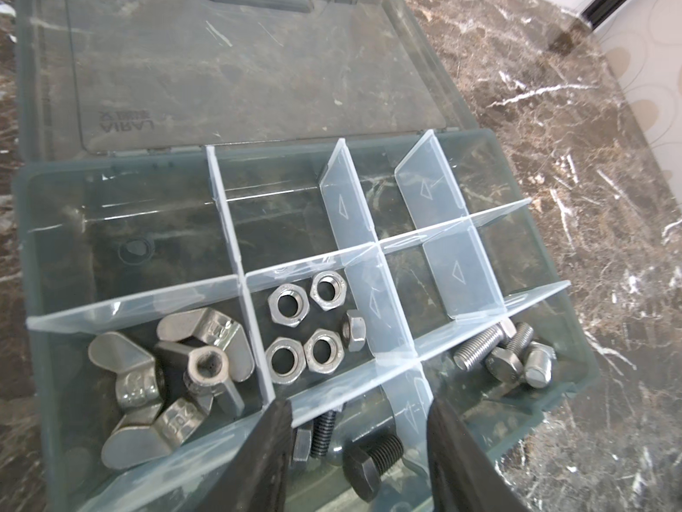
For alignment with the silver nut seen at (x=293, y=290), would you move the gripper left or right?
left
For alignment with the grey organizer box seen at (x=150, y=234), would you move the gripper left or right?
left
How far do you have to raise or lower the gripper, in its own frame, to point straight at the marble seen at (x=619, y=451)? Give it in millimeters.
182 down
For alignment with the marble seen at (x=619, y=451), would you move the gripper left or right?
right
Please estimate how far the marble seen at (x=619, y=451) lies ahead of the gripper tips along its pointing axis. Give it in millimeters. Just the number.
96
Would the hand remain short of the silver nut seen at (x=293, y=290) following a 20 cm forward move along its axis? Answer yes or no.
No
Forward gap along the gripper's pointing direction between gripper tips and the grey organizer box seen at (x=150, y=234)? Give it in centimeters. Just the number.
10.0
